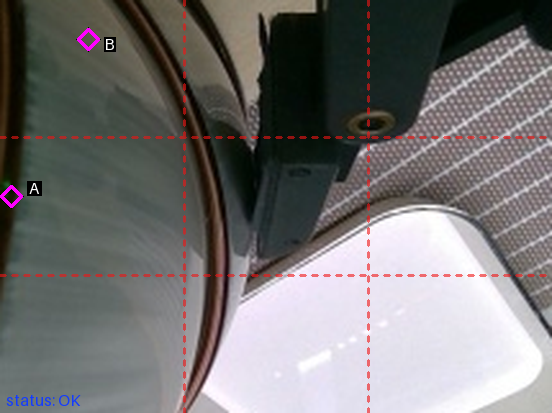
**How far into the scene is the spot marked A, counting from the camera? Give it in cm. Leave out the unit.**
5.3

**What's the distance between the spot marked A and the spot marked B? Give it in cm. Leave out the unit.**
2.2

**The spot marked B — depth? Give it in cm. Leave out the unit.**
6.4

